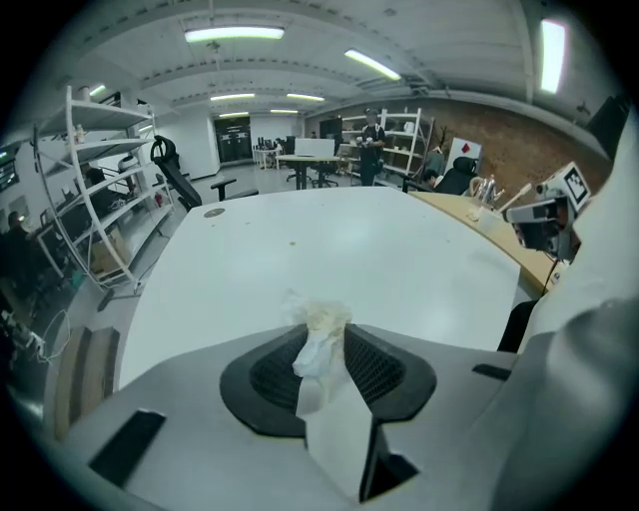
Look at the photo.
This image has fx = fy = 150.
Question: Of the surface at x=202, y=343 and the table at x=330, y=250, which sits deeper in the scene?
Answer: The table at x=330, y=250.

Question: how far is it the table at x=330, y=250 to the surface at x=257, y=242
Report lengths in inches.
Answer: Approximately 5.1 in.

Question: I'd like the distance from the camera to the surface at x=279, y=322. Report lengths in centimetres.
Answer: Approximately 14.5 cm.

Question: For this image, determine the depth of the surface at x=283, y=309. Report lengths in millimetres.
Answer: Approximately 153 mm.

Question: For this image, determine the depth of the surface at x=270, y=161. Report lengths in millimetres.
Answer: Approximately 5269 mm.

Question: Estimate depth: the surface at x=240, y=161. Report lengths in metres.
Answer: Approximately 5.538 m.

